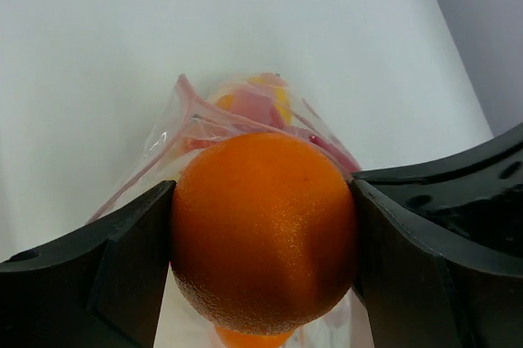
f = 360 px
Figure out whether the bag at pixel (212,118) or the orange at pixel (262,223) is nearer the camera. The orange
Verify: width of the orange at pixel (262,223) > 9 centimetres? No
